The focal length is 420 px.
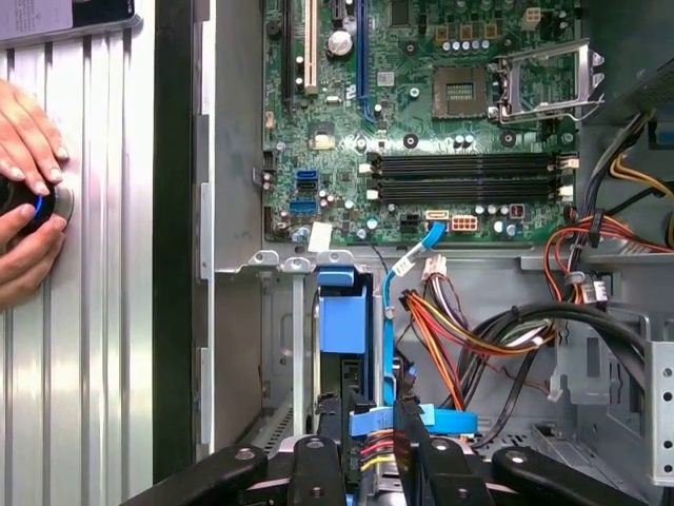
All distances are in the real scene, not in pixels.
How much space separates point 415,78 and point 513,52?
78 mm

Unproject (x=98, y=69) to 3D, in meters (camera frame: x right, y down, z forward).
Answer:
(-0.223, -0.176, 0.384)

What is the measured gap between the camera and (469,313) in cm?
33.7

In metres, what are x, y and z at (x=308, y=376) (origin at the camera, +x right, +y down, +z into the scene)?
(-0.014, 0.059, 0.207)

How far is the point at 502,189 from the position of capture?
1.054ft

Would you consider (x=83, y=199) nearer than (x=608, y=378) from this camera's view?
No

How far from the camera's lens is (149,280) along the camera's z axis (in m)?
0.379

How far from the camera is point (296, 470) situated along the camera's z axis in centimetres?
9.8

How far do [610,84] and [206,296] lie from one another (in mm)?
297

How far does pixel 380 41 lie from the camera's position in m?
0.340

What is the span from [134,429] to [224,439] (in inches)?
7.06

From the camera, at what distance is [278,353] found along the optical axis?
0.359m

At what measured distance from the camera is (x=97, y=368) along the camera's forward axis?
382 mm

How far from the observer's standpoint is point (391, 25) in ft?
1.113

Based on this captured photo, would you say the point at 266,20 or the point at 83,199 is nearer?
the point at 266,20

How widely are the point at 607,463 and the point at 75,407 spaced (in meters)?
0.439

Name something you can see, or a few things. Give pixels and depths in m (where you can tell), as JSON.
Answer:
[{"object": "board", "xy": [422, 117], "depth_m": 0.335}, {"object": "ribbed table", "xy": [105, 316], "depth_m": 0.382}, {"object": "cables", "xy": [464, 327]}]

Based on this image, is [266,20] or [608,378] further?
[266,20]
